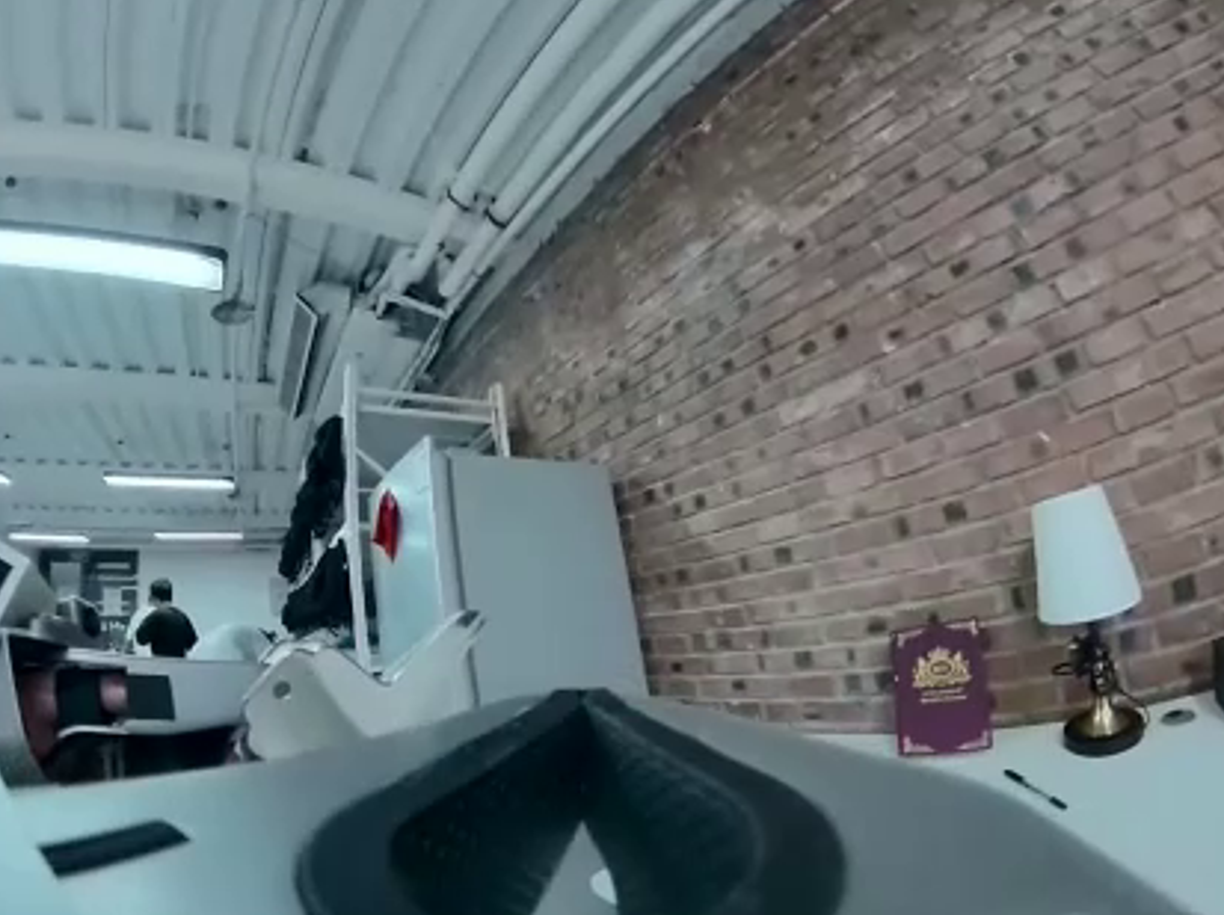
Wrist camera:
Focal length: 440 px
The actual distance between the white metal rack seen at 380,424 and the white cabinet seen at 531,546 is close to 87.9 cm.
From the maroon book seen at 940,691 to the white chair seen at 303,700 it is 87.4 cm.
